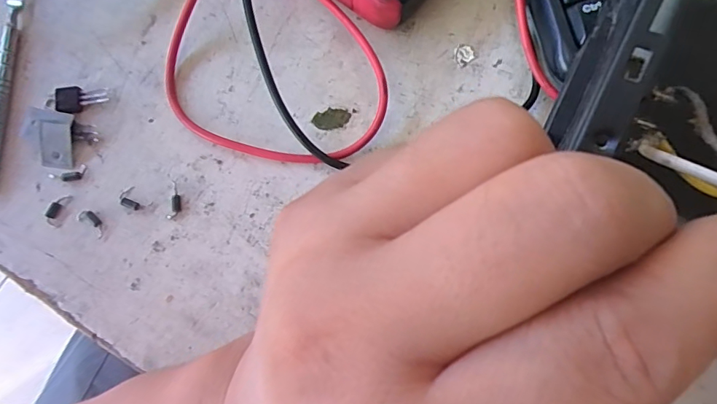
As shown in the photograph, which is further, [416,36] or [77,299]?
[416,36]

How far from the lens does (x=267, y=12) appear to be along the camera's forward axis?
0.657 feet

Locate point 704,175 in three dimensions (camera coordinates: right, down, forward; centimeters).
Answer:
(7.0, -0.5, 9.5)

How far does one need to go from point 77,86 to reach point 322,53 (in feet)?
0.320

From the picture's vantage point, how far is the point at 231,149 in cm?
18.6

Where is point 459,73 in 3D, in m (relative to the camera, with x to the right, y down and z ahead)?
(0.042, -0.054, 0.196)

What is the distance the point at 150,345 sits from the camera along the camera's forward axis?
0.171 m

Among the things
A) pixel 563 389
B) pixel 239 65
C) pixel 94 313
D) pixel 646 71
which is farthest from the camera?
pixel 239 65

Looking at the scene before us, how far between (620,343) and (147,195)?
0.551ft

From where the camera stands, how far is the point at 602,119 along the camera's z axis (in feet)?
0.331

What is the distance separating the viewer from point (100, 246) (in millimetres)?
177

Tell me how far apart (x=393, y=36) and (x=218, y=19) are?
0.075 m

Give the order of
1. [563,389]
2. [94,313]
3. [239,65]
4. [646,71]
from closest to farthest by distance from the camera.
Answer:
[563,389] < [646,71] < [94,313] < [239,65]

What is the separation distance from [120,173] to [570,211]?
172 mm

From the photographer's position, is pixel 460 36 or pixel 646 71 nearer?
pixel 646 71

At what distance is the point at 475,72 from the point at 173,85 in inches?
4.94

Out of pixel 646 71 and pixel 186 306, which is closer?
pixel 646 71

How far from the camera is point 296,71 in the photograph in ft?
0.639

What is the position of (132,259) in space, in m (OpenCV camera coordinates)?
(-0.085, 0.022, 0.177)

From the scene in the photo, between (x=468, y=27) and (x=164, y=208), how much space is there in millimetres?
145

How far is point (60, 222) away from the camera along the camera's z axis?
179mm

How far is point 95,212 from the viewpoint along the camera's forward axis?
0.179 metres

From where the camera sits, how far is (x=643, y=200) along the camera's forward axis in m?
0.066
